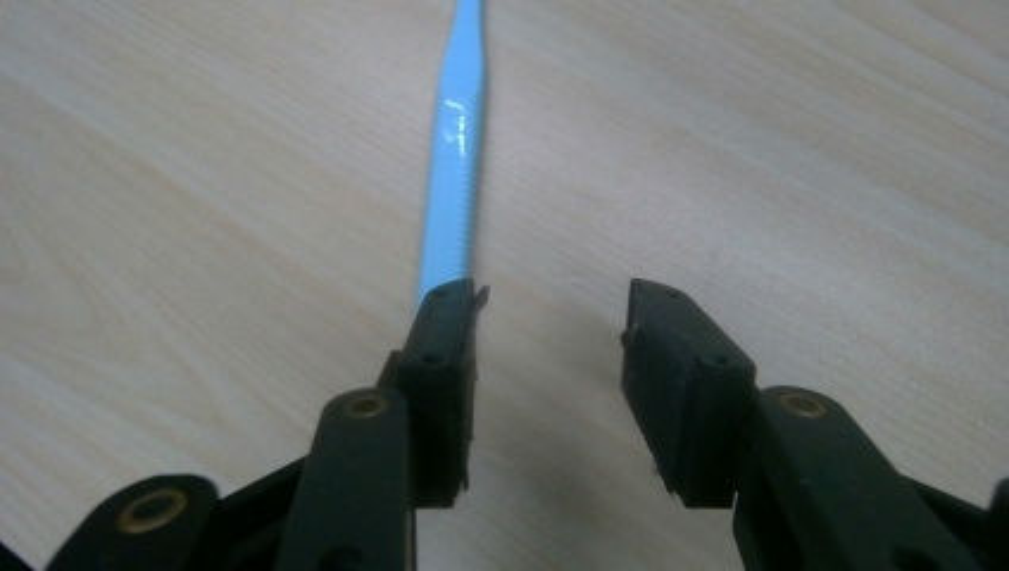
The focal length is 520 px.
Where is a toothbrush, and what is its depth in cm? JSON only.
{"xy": [458, 134], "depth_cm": 13.7}
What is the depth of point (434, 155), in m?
0.138
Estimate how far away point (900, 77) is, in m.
0.132
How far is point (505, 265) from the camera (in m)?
0.139
